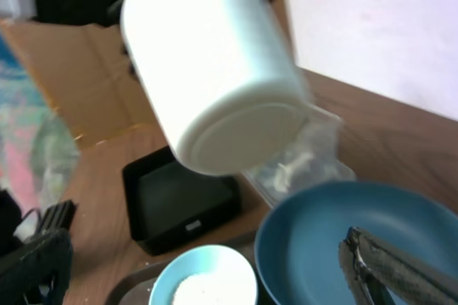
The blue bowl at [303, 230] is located 30.8 cm from the end effector's fingertips.
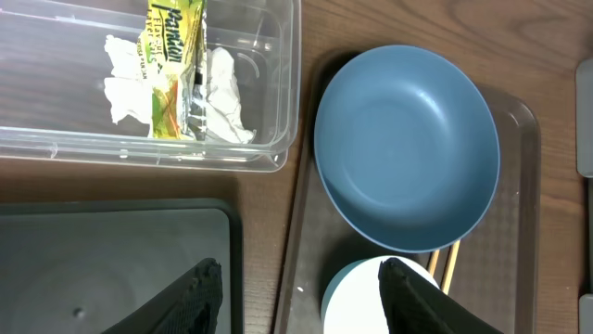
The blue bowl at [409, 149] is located 28.0 cm from the end effector's fingertips.
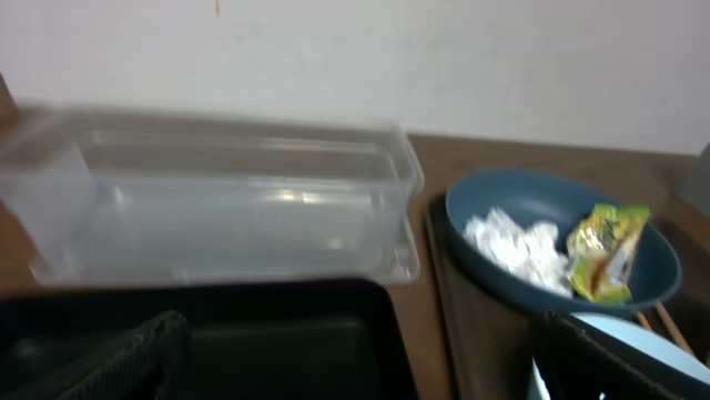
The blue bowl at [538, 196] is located 37.9 cm from the end effector's fingertips.
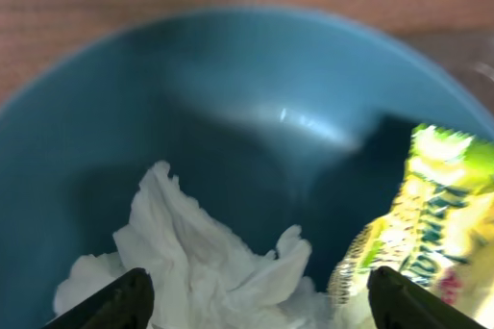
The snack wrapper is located 6.8 cm from the end effector's fingertips.
